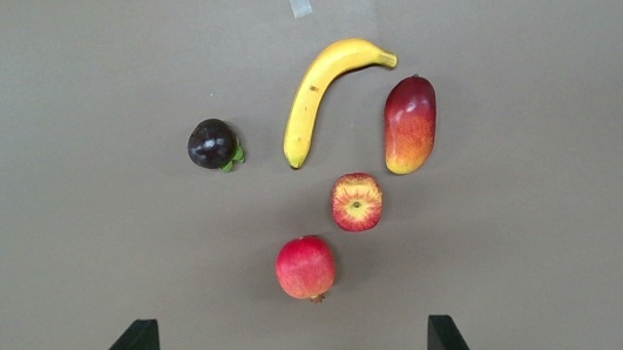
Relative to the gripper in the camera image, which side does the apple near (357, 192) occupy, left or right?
Right

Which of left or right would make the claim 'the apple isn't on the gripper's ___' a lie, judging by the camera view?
Right

